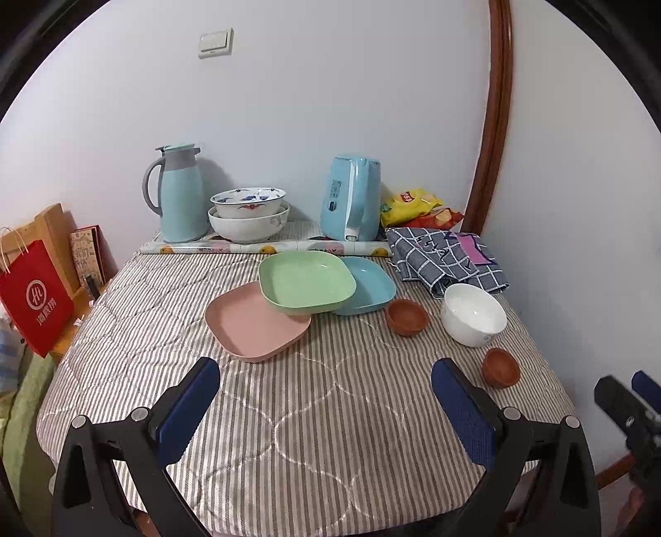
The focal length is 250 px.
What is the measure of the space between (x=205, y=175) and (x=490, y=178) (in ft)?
2.766

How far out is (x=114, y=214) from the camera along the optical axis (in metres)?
0.589

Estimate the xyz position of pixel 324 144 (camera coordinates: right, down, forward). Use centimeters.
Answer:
(-0.6, -37.5, 58.9)

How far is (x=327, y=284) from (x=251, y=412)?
22.9cm

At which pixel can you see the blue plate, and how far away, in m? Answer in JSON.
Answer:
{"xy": [366, 291], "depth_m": 0.460}

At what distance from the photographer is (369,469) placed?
0.221m

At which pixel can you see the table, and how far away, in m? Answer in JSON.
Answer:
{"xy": [289, 434], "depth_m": 0.250}

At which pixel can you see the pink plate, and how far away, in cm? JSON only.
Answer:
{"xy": [254, 322], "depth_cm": 37.3}

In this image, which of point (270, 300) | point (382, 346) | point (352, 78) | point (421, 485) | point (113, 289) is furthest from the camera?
point (352, 78)

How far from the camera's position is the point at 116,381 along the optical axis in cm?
25.3

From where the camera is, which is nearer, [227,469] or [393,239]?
[227,469]

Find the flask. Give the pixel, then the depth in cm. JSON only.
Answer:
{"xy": [178, 192], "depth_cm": 48.7}

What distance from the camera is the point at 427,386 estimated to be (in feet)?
1.021

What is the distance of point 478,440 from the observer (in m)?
0.063

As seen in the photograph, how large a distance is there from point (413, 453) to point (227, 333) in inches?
11.81

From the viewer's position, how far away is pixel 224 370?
1.003 feet

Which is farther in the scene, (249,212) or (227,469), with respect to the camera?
(249,212)

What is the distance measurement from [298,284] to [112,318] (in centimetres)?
35.9

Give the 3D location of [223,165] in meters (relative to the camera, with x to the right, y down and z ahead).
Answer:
(-0.276, -0.328, 0.585)

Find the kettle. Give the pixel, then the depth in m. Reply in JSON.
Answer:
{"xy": [351, 198], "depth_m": 0.522}

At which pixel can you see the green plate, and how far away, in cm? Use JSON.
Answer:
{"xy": [308, 285], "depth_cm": 41.0}

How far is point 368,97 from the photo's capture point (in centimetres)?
51.8

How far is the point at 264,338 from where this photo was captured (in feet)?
1.153
